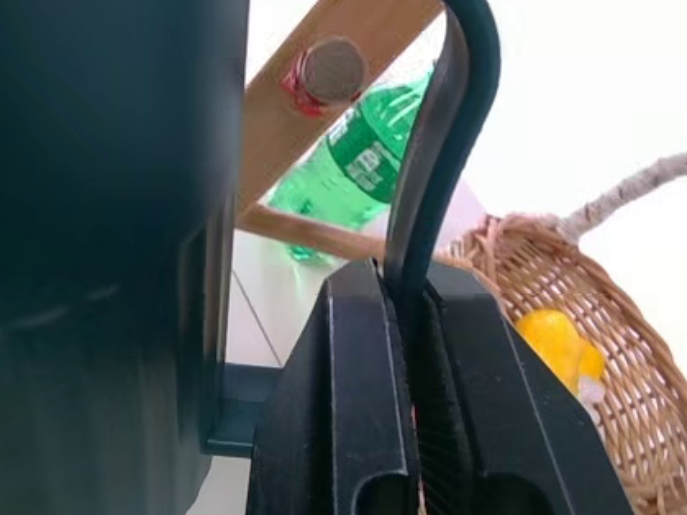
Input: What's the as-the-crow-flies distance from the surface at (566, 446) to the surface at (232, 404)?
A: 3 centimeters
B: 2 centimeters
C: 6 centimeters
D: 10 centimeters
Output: C: 6 centimeters
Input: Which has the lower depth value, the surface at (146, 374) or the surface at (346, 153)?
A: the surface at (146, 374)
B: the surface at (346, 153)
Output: A: the surface at (146, 374)
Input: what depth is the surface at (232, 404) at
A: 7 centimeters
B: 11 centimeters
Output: B: 11 centimeters
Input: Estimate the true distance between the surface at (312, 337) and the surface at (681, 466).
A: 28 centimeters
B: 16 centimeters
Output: A: 28 centimeters
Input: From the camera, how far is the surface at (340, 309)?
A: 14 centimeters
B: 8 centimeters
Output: B: 8 centimeters
